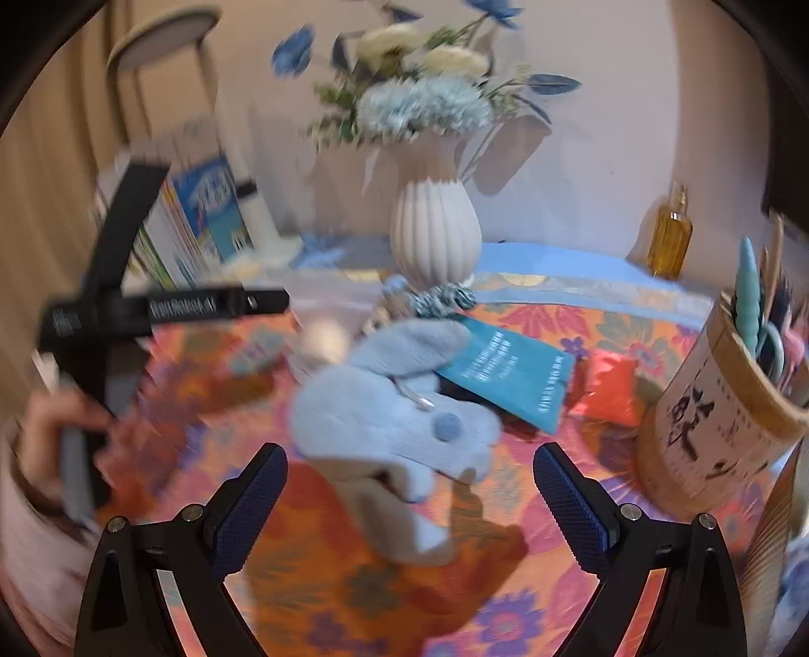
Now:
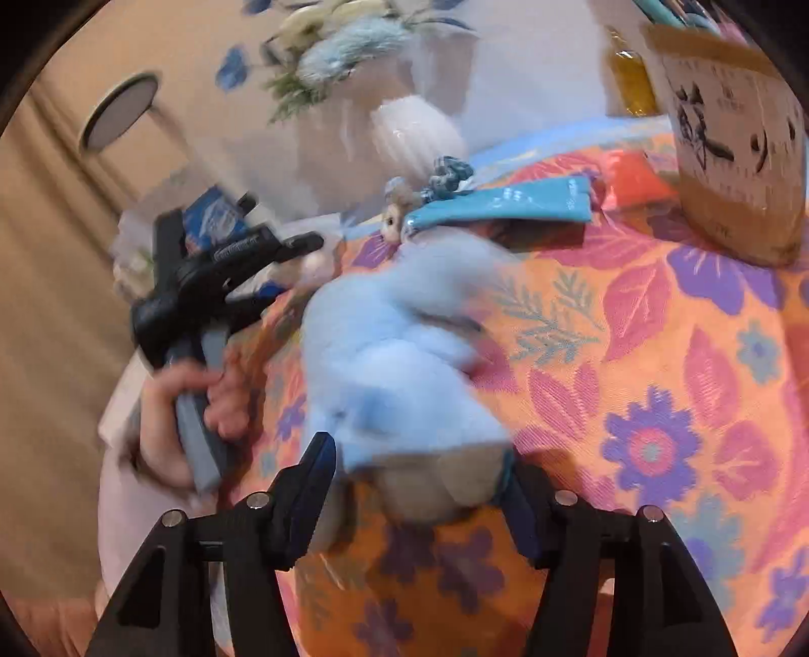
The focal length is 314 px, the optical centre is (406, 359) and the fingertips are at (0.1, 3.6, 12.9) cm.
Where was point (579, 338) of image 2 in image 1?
[493, 532]
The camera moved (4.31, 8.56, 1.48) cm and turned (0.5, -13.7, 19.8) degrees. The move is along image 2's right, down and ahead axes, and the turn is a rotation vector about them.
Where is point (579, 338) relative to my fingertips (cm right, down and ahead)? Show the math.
Same point in image 1: (493, 532)
Lens distortion: too large to triangulate
Depth by eye ≈ 12.7 cm
Right of the camera ≈ 7.9 cm
Down from the camera ≈ -1.0 cm
Offset = (right, down, depth) - fingertips = (7.9, -1.0, 12.7) - (0.1, 3.6, 12.9) = (7.8, -4.6, -0.2) cm
Would the fingertips close on that exact spot? no
